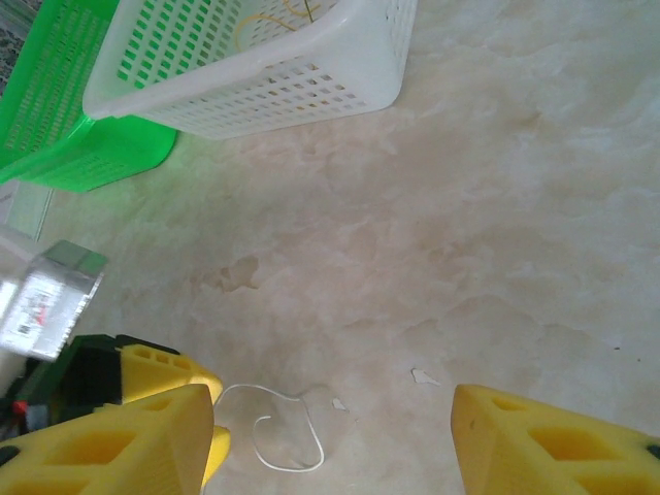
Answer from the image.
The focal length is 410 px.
Is the claim 'the green basket at (58, 149) is not on the left side of the photo' correct? Return JSON.

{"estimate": "no"}

Would the part of the green basket at (58, 149) be in the half of this photo touching the neighbouring image if the neighbour went on the right? Return JSON.

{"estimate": "no"}

